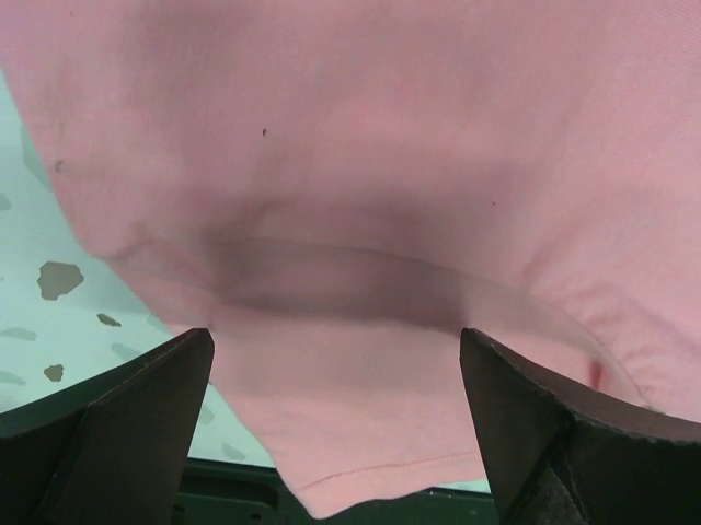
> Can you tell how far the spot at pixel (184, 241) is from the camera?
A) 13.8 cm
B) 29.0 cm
A) 13.8 cm
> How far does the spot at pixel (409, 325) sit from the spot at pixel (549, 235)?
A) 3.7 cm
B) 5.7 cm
B) 5.7 cm
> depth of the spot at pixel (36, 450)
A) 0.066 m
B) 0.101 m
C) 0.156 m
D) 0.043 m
A) 0.066 m
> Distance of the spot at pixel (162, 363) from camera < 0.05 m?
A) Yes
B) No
B) No
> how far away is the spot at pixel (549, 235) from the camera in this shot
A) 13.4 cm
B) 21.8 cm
A) 13.4 cm
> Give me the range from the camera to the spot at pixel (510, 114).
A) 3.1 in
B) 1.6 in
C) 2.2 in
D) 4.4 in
D) 4.4 in
